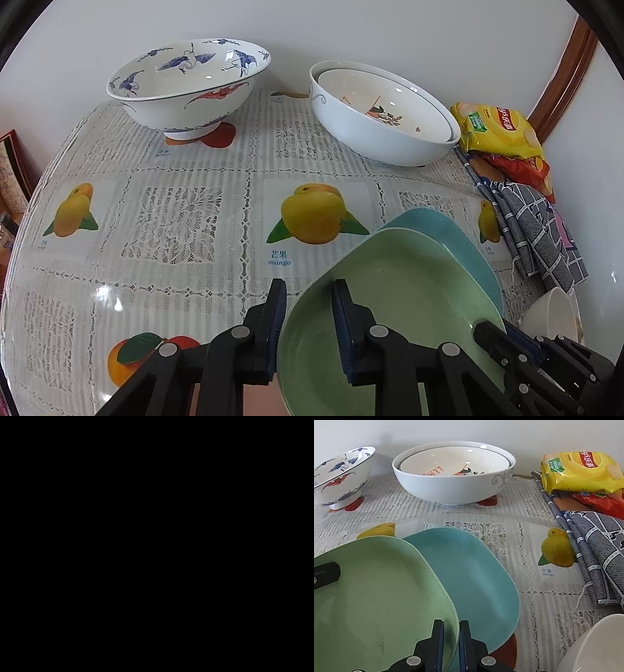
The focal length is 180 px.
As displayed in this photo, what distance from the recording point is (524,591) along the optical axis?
186 mm

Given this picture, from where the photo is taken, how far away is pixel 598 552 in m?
0.178

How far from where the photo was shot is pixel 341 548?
5.53 inches

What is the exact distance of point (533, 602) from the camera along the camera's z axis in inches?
6.95

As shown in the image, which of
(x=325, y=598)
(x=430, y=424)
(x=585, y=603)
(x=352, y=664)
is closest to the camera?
(x=352, y=664)

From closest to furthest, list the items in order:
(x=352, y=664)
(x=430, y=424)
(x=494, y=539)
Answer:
(x=352, y=664)
(x=494, y=539)
(x=430, y=424)

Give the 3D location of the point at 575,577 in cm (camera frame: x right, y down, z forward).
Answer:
(13.6, 3.4, 20.3)

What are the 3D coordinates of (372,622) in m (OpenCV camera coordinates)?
(-0.082, 0.063, 0.130)

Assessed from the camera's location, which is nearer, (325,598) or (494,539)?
(325,598)

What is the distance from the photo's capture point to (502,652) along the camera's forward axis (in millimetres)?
140

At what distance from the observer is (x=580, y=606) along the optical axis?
0.175m

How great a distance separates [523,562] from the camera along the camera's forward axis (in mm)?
213

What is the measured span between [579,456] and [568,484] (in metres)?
0.080

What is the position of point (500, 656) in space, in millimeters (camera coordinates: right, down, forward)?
(30, 95, 137)

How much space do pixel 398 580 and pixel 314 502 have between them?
0.860ft

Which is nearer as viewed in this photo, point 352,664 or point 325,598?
point 352,664

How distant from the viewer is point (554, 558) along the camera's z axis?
0.221 meters

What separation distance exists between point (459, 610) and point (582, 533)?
0.595 feet

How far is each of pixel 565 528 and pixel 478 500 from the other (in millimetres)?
137

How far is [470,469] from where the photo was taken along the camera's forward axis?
34.7 cm

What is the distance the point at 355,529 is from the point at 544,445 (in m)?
0.429

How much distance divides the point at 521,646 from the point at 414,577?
4.52 inches

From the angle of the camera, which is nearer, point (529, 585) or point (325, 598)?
point (325, 598)
